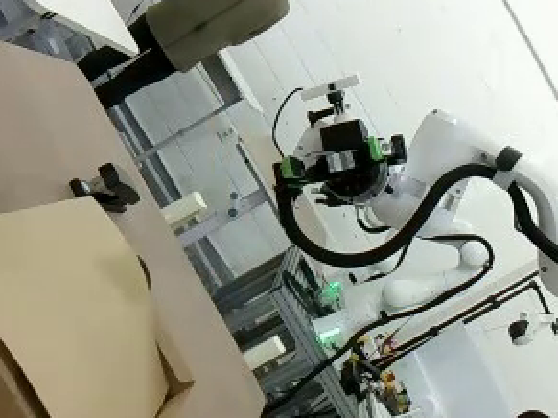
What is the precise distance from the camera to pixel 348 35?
409.3cm

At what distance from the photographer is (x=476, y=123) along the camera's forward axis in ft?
13.308

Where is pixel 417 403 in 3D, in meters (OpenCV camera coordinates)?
(0.566, 0.779, 2.704)

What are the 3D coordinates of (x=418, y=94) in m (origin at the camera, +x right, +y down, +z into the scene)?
(0.837, -0.690, 4.083)

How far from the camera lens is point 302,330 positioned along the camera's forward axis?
239.2 cm

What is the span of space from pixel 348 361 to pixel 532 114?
7.198 ft

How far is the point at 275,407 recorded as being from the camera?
263.5 cm

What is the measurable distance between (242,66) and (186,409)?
361.0 cm

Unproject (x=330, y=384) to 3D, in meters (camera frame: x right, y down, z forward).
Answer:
(0.186, 0.614, 2.389)

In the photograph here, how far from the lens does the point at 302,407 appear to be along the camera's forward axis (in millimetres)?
2625

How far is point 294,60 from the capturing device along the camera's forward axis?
414.1 centimetres

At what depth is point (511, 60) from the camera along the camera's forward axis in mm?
3990

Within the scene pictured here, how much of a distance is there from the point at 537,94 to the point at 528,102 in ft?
0.256

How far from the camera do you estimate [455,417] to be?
255.7 centimetres

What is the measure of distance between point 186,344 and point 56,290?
1.447 ft

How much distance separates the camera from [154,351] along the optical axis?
0.532m
